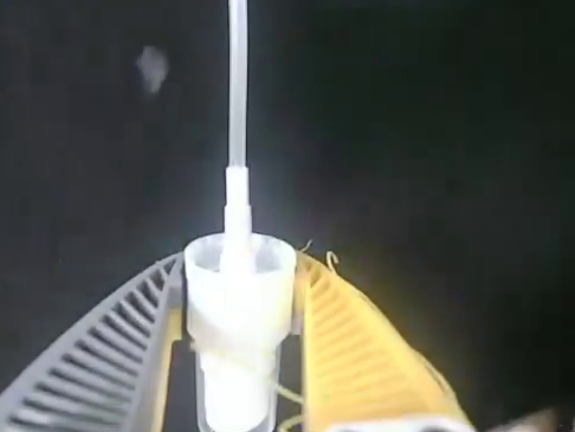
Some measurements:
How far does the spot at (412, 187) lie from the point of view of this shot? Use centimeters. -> Around 18.2 cm.
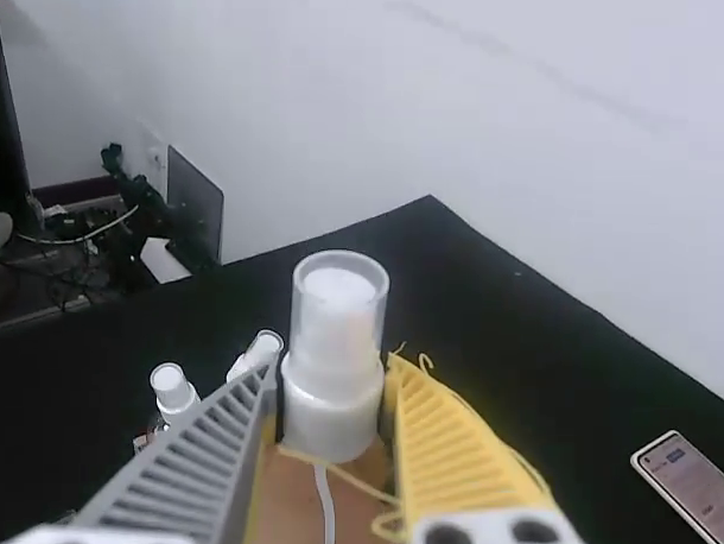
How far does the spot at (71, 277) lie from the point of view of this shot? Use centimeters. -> Around 137.7 cm.
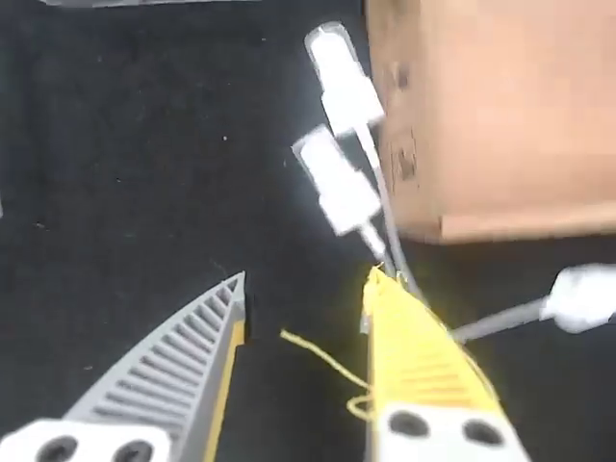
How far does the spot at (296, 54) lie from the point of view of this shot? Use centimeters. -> Around 19.9 cm.
